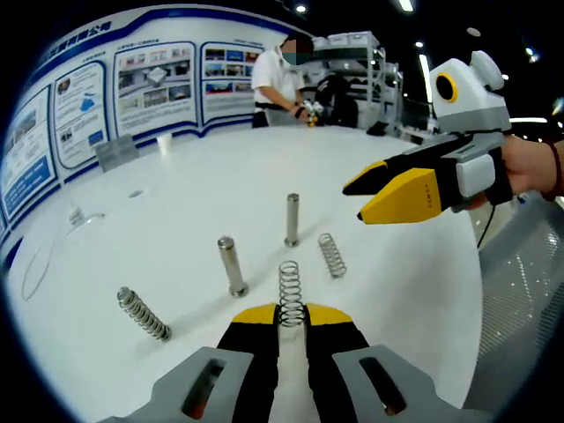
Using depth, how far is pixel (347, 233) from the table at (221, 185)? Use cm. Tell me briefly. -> Estimated: 24.8 centimeters.
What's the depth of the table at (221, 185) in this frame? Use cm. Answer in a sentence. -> I'd estimate 34.2 centimeters.
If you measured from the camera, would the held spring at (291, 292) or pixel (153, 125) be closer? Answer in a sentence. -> The held spring at (291, 292) is nearer.
